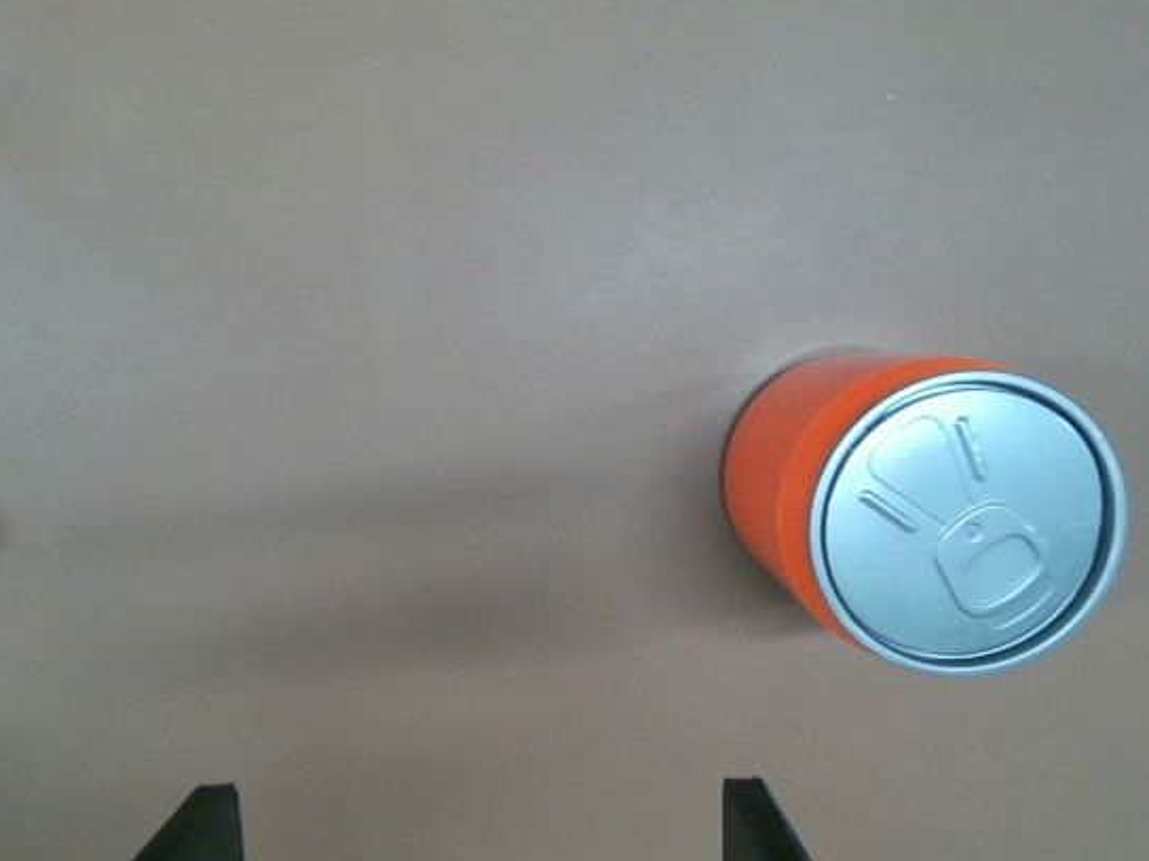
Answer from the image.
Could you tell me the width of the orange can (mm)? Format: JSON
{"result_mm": 161}
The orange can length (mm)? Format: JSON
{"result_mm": 245}
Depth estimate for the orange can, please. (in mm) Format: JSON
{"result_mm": 429}
